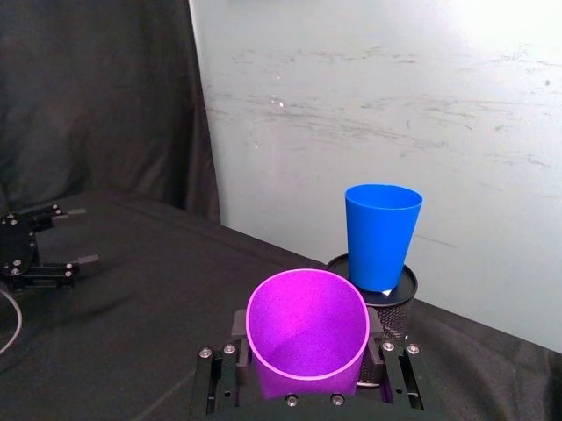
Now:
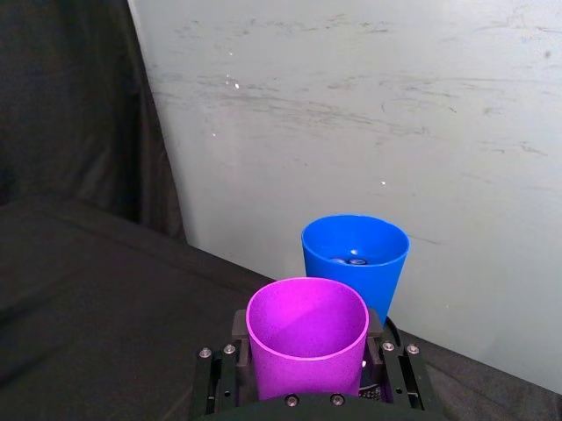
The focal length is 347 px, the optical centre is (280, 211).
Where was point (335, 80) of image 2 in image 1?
[368, 101]
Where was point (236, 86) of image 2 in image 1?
[280, 105]
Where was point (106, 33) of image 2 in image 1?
[174, 57]
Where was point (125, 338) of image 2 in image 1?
[190, 291]
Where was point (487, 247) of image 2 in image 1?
[499, 250]
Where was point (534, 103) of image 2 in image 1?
[537, 122]
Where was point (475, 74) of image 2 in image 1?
[487, 98]
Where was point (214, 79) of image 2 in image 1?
[261, 98]
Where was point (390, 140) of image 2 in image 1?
[413, 153]
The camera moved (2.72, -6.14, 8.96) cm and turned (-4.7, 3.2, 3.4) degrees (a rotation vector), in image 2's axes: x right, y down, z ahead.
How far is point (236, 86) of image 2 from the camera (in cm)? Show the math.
Match in image 1: (280, 105)
Lens distortion: small
Corrected for the turn = (280, 105) rotated by (4.7, -3.2, -3.4) degrees = (253, 74)
Shift in x = 253 - 236 = 17 px
Pixels from centre = 253 - 280 = -27 px
Depth = (focal length * move right - pixels from centre * move ahead) / shift = (347 * 2.72 - (-27) * 8.96) / 17 = (943.84 - (-241.92)) / 17 = 1185.76 / 17 = 69.8 cm
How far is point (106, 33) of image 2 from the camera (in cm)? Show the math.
Match in image 1: (174, 57)
Lens distortion: small
Corrected for the turn = (174, 57) rotated by (4.7, -3.2, -3.4) degrees = (137, 26)
Shift in x = 137 - 106 = 31 px
Pixels from centre = 137 - 280 = -143 px
Depth = (focal length * move right - pixels from centre * move ahead) / shift = (347 * 2.72 - (-143) * 8.96) / 31 = (943.84 - (-1281.28)) / 31 = 2225.12 / 31 = 71.8 cm
